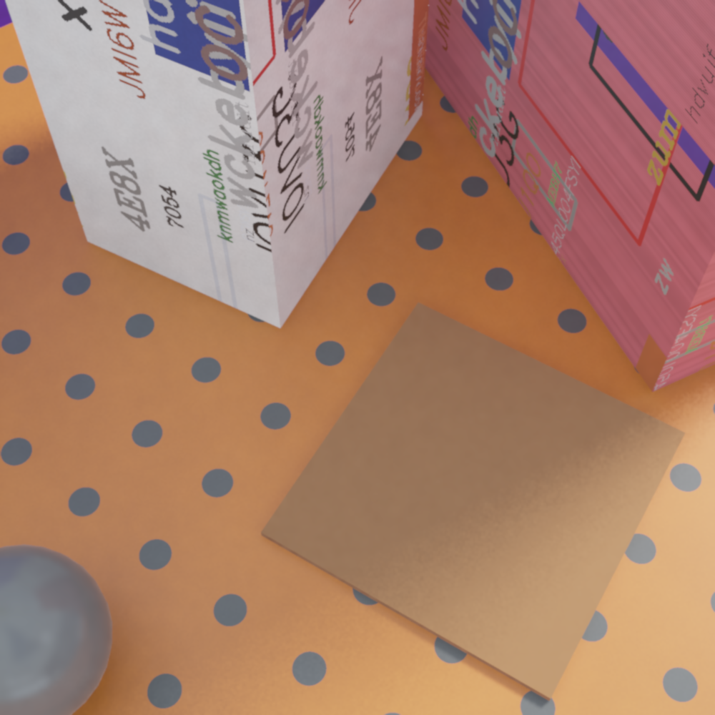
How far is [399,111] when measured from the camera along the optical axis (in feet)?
1.16

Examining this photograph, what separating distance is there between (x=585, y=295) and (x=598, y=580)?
89mm

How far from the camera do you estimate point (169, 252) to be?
33.0 cm

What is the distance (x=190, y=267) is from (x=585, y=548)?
0.14 m

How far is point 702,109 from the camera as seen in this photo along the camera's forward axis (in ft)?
0.82

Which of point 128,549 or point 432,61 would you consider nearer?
point 128,549

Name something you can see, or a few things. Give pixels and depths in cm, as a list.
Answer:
- tile [478, 495]: 30.6 cm

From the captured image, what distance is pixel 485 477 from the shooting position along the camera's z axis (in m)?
0.31

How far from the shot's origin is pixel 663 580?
296 mm

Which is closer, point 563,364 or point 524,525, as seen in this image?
point 524,525

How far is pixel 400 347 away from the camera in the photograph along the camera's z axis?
1.081 feet

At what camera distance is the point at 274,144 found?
275 millimetres

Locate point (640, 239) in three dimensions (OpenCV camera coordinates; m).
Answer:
(0.073, -0.030, 0.296)

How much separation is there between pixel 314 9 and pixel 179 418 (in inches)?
4.69

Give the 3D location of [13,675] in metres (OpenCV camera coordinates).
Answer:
(-0.073, 0.068, 0.246)

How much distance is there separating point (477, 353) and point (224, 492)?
0.08m

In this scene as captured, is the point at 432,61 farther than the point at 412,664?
Yes

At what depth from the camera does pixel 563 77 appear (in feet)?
0.99
